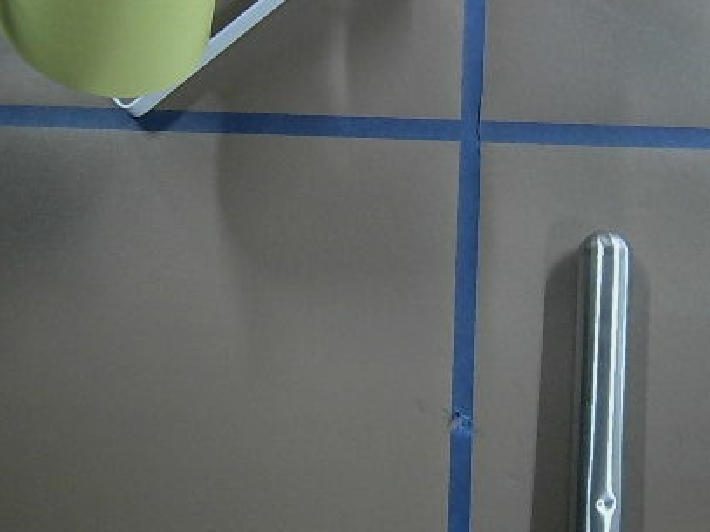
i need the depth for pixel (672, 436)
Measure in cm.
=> Approximately 35.6 cm.
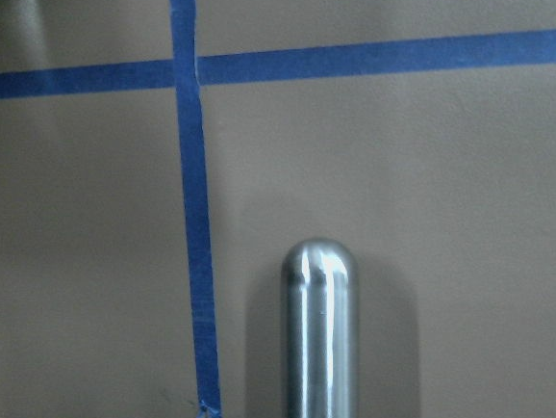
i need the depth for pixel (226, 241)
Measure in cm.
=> Approximately 16.7 cm.
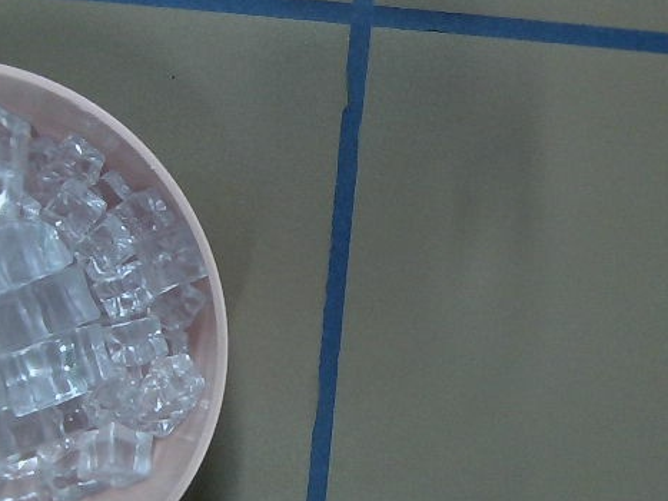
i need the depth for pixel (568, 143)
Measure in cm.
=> Approximately 33.4 cm.
